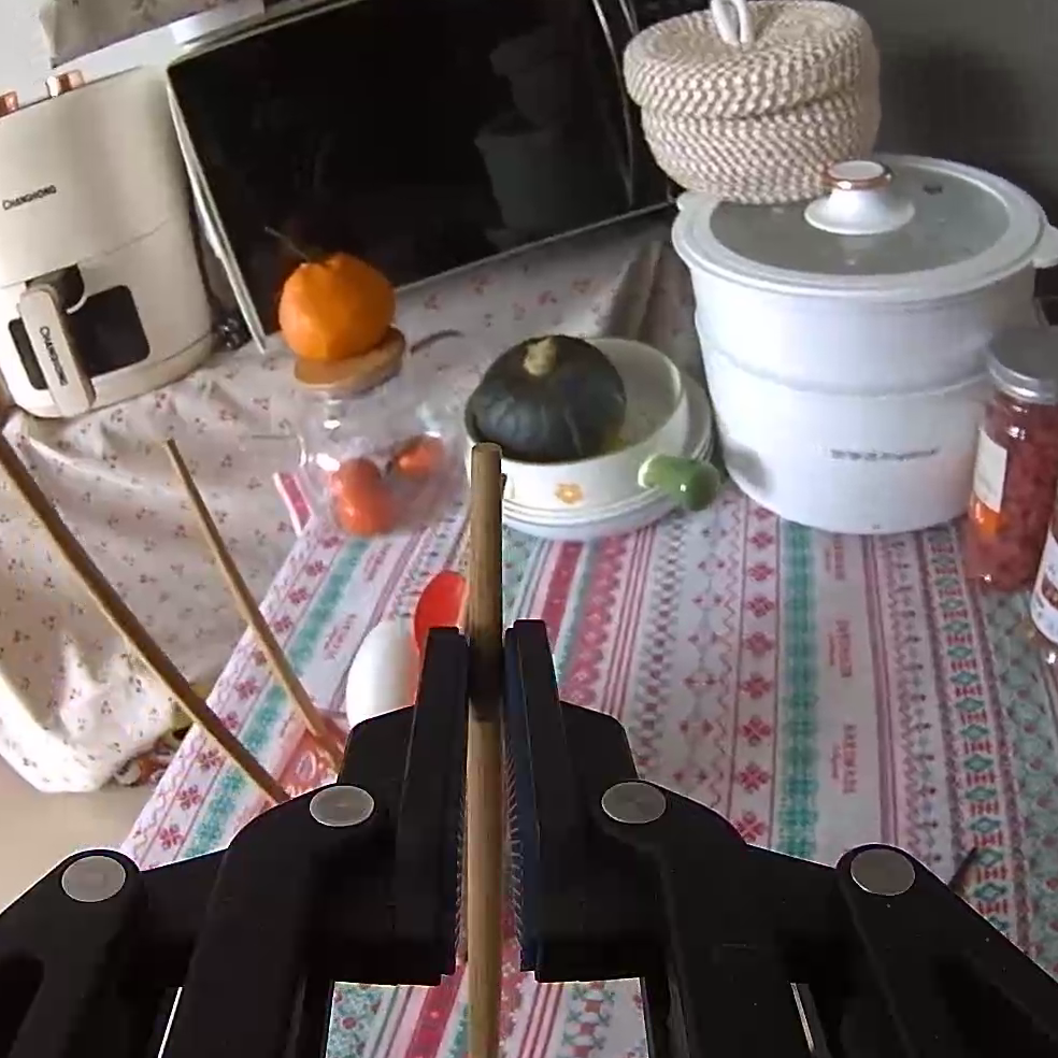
Bucketing x into two bins where bin 0 is the left half, which does the white pot at column 848, row 316 fall in, column 0 or column 1?
[a] column 1 [b] column 0
[a] column 1

With the green squash in the right hand and the white pot at column 848, row 316 in the left, each pinched across its width, which hand has the larger gap between its fingers, left arm or right arm?
[a] right arm [b] left arm
[b] left arm

Would the gripper need to open less wide for the white pot at column 848, row 316 than for the green squash?
[a] no [b] yes
[a] no

